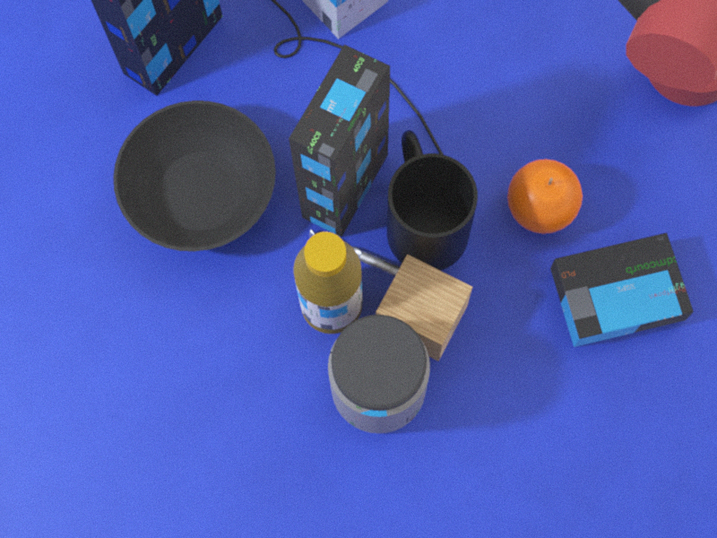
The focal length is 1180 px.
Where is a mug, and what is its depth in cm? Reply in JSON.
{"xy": [429, 206], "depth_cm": 99.7}
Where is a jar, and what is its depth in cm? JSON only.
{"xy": [378, 373], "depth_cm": 85.8}
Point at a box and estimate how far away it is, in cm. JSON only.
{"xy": [341, 140], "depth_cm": 84.0}
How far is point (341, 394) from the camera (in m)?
0.871
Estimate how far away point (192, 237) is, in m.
0.984
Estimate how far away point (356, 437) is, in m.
0.943
